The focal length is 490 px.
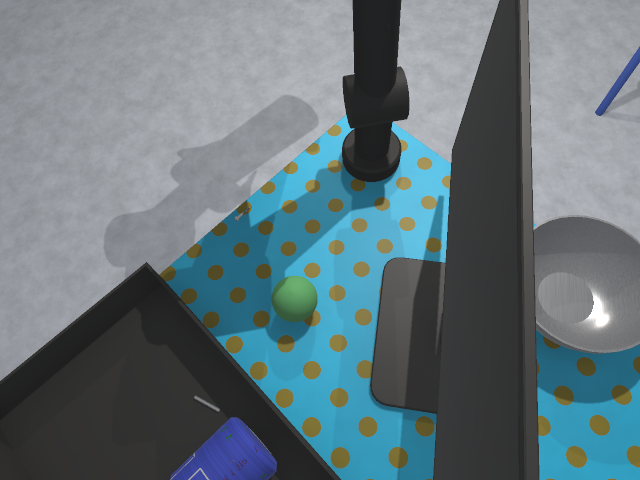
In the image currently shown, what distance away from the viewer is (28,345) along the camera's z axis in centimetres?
155.6

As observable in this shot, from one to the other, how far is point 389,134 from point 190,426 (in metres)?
0.513

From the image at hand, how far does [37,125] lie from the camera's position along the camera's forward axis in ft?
6.347

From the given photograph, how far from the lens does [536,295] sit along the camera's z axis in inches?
28.47

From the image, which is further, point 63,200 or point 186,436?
point 63,200

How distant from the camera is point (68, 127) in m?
1.922

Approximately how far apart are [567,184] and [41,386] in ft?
5.387

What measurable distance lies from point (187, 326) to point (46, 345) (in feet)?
0.607

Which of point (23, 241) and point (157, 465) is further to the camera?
point (23, 241)

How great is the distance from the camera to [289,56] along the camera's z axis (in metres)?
2.016

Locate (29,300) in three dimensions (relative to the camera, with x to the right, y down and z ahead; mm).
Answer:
(-956, 199, 1621)

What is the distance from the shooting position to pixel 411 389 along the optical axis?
672mm

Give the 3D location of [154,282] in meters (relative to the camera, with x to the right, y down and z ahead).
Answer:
(-0.251, 0.064, 0.747)

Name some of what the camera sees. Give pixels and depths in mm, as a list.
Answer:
- bowl [587, 284]: 727 mm
- monitor [475, 285]: 454 mm
- ball [294, 298]: 679 mm

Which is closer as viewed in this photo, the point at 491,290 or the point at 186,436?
the point at 491,290

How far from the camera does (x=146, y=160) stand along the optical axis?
6.018 ft

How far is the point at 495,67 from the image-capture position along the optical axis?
1.589ft

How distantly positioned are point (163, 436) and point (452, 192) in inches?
20.39
